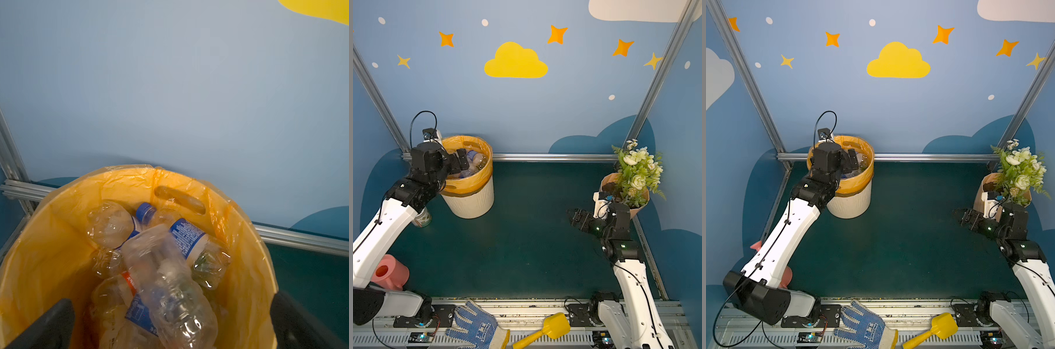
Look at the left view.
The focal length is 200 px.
Determine whether the plastic bottles at <166, 287> is within 22 centimetres of the end-effector fingertips. Return a boolean.
True

